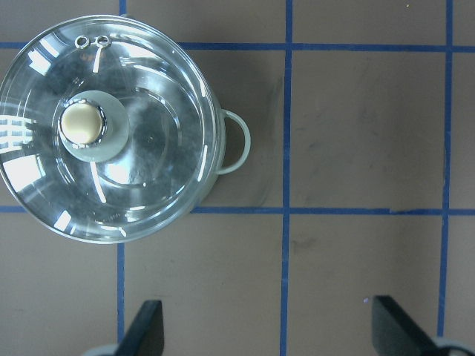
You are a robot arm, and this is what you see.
**Question:** Relative to the gripper, is the lid on the left?
**Answer:** yes

**Question:** What up/down adjustment of the end effector, in its own frame, centers it on the lid in cm?
**Answer:** up: 6.6

**Question:** How far past the fingertips, in the pointing direction, is the lid in cm? Number only.
**Answer:** 17.8

